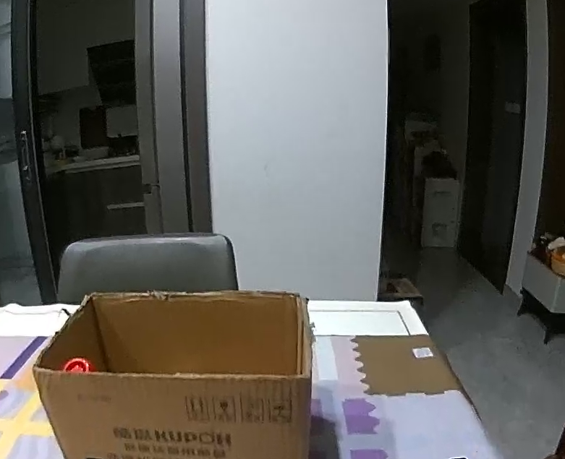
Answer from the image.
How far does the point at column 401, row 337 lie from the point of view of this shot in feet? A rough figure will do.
approx. 2 ft

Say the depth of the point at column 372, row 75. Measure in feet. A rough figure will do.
approx. 5 ft

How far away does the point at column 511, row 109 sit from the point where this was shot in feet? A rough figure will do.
approx. 9 ft

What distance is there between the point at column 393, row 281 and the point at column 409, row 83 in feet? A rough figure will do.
approx. 8 ft

